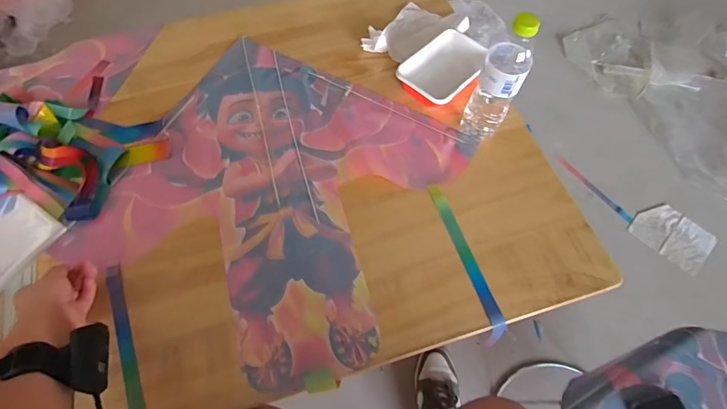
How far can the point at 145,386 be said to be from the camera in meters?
0.515

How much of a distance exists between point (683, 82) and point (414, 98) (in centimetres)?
109.9

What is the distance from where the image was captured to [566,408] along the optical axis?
0.613 metres

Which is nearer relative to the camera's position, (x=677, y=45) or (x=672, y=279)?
(x=672, y=279)

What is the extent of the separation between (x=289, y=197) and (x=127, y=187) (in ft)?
0.881

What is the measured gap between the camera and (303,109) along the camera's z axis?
2.402ft

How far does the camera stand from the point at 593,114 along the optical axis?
4.534 feet

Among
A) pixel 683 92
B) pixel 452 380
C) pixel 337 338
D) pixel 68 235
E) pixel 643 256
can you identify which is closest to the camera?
pixel 337 338

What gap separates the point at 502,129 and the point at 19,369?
28.45 inches

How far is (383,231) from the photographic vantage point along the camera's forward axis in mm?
626

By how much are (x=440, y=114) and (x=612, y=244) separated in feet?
2.474

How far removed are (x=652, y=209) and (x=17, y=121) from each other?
1.498 m

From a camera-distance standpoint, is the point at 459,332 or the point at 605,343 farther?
the point at 605,343

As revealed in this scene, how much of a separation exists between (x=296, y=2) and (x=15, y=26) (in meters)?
1.386

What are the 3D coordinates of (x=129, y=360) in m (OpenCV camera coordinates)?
(-0.319, 0.213, 0.537)

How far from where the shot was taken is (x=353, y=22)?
0.808 metres

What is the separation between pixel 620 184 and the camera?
126.6cm

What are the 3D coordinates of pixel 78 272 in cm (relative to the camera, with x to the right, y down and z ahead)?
(-40.0, 9.6, 54.8)

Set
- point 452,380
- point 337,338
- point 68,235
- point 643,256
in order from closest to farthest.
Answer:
point 337,338, point 68,235, point 452,380, point 643,256

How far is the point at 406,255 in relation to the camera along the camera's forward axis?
607 mm

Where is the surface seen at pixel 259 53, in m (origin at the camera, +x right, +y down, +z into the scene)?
(-0.208, -0.303, 0.785)

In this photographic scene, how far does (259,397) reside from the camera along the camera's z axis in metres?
0.523

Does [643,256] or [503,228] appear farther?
[643,256]
